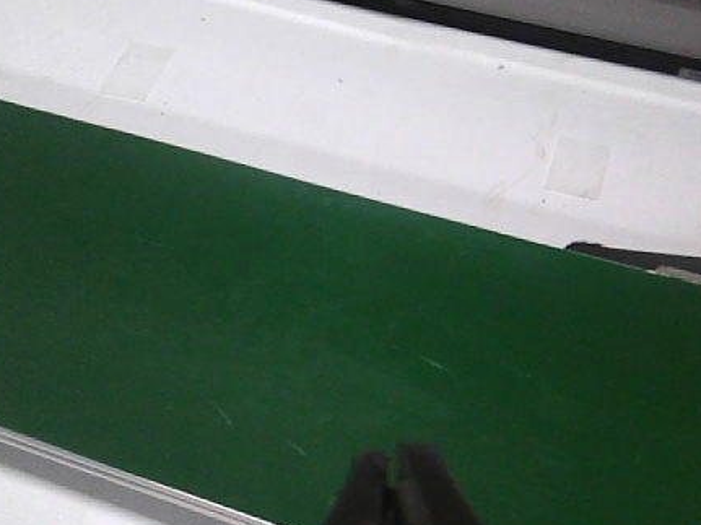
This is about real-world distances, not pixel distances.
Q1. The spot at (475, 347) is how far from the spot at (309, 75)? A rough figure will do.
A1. 253 millimetres.

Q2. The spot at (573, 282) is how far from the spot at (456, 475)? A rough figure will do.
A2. 96 millimetres.

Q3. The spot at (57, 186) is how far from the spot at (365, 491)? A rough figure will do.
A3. 315 millimetres.

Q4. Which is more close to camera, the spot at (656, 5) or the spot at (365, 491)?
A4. The spot at (365, 491).

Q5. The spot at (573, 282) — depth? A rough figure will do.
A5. 326 millimetres.

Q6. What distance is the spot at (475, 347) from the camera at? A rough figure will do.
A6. 314 millimetres.

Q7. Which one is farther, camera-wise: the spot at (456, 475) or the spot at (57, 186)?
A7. The spot at (57, 186).

